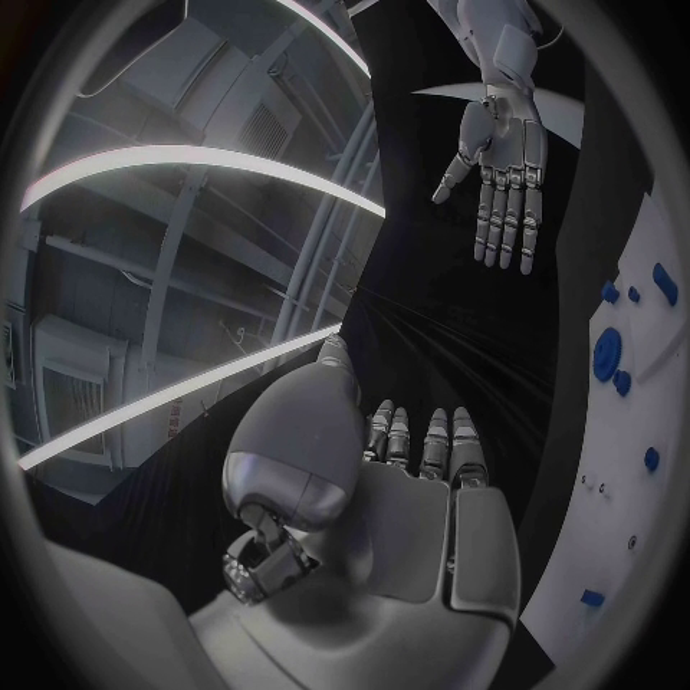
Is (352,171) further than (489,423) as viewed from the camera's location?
Yes

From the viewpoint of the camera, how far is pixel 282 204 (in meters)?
2.100

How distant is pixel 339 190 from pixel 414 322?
4.032ft

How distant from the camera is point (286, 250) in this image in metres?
2.346

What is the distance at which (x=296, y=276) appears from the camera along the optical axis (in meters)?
2.314

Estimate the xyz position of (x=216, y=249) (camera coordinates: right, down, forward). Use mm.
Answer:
(-1266, -737, 1557)

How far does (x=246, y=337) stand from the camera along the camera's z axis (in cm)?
217.2

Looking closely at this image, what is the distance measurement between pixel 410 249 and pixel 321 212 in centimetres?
161.6

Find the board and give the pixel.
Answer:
(633, 433)

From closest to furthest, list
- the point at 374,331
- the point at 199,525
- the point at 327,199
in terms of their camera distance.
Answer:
the point at 199,525, the point at 374,331, the point at 327,199

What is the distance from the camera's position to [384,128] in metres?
0.951

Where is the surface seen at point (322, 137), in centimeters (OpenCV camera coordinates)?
(-37.9, -241.9, 224.5)

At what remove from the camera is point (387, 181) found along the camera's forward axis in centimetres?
126.5

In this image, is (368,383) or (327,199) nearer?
(368,383)

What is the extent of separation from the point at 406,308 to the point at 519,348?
26.13 inches

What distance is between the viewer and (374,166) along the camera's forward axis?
8.894 ft

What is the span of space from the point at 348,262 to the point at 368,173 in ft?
4.332

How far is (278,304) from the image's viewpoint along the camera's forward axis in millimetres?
2459
